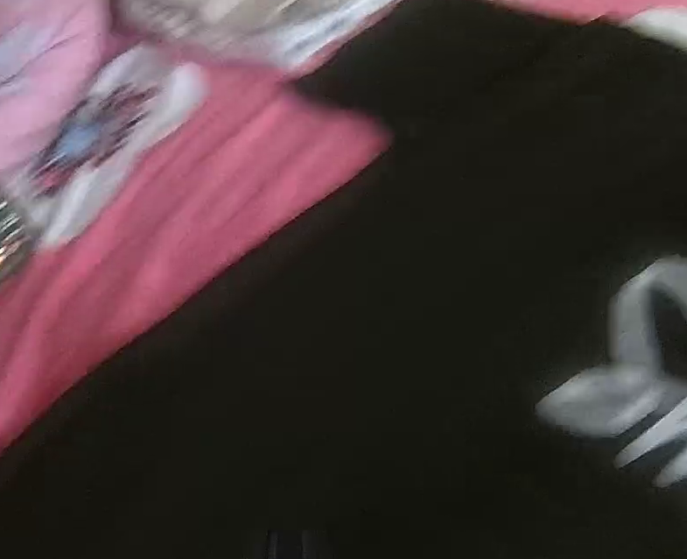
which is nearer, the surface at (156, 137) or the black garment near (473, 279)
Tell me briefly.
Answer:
Looks like the black garment near (473, 279).
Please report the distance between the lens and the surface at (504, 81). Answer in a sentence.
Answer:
The camera is 33.5 centimetres from the surface at (504, 81).
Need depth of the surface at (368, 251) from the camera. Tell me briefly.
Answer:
Depth: 28.4 centimetres.
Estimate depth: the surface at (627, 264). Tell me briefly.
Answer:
Close to 24.1 centimetres.
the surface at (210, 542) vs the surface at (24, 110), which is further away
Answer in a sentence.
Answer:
The surface at (24, 110) is deeper.
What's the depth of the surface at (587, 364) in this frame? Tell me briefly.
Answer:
Roughly 21.9 centimetres.
